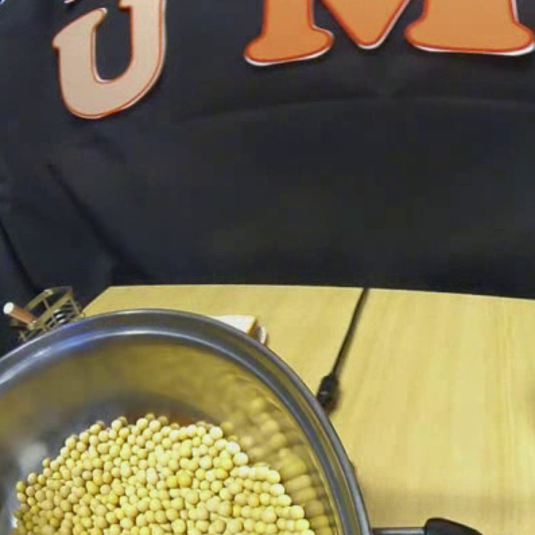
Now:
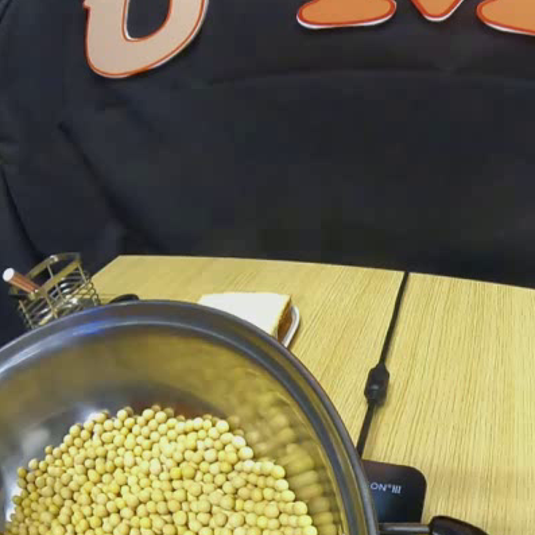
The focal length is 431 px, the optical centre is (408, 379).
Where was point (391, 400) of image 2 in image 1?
[342, 405]
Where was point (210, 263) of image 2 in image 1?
[192, 290]
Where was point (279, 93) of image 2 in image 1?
[237, 130]
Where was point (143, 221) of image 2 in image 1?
[129, 253]
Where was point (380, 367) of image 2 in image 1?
[332, 375]
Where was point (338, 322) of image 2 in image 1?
[301, 338]
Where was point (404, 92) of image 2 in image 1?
[348, 120]
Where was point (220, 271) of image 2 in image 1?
[201, 296]
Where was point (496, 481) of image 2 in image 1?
[434, 477]
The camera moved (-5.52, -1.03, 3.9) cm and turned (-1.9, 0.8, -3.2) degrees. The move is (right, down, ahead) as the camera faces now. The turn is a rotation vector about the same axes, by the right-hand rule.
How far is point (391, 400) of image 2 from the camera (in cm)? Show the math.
Same point in image 1: (342, 405)
Lens distortion: small
Without the rotation = (342, 405) rotated by (1.9, -0.8, 3.2) degrees = (335, 387)
Parallax in x = 335 - 391 = -56 px
Pixels from centre = 335 - 408 = -73 px
Depth = (focal length * move right - pixels from centre * move ahead) / parallax = (431 * (-5.52) - (-73) * 3.9) / (-56) = (-2379.12 - (-284.7)) / (-56) = -2094.42 / (-56) = 37.4 cm
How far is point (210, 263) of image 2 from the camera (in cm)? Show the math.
Same point in image 1: (192, 290)
Lens distortion: too large to triangulate
Estimated depth: about 53.9 cm
